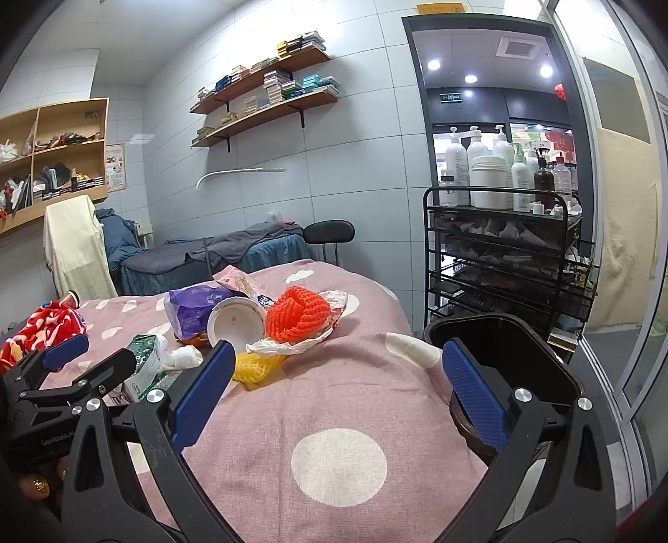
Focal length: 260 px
From where this photo was taken, how far away is point x=396, y=397? Roughly is fine.

0.2 m.

From where this photo was taken, how far away is point x=501, y=107? Roughly is fine.

3.0 m.

From where this photo was taken, how far away is point x=484, y=90? Roughly is fine.

3.0 m.

